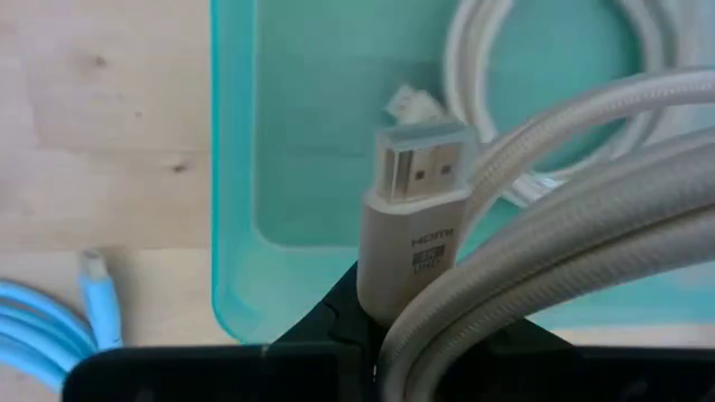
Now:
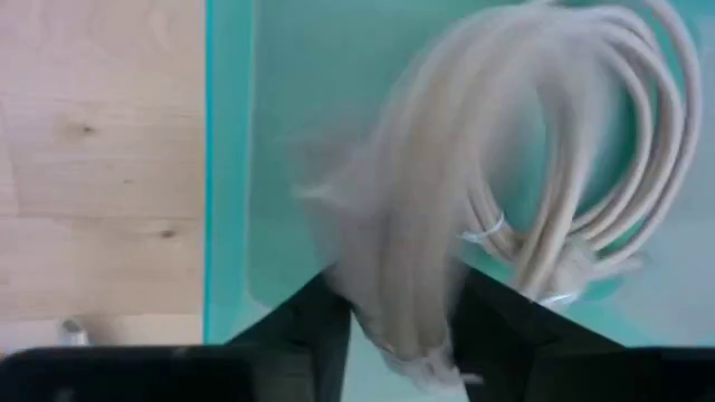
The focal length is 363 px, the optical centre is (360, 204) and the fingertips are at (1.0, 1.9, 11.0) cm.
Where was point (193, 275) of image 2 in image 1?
[202, 210]
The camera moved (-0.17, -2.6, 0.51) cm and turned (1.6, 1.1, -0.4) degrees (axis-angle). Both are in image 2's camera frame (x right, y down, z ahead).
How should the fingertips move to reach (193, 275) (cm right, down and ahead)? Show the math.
Match in image 1: (202, 210)
Lens distortion: small
With the camera's turn undone = (202, 210) rotated by (-1.6, -1.1, 0.4) degrees = (193, 219)
Shift in y = 219 - 275 = -56 px
Pixels from centre = 219 - 204 = 15 px
Depth = (focal length * move down - pixels from centre * move ahead) / shift = (363 * (-2.6) - 15 * 0.51) / (-56) = (-943.8 - 7.65) / (-56) = -951.45 / (-56) = 17.0 cm
Right of the camera = (x - centre x) * depth / focal length = (193 - 360) * 17.0 / 363 = -7.8 cm
Down from the camera = (y - centre y) * depth / focal length = (275 - 204) * 17.0 / 363 = 3.3 cm
From the fingertips = (right, down, depth) - fingertips = (-7.8, 3.3, 17.0) - (1.0, 1.9, 11.0) = (-8.8, 1.4, 6.0) cm
If I closed now, would that point be between the fingertips? no
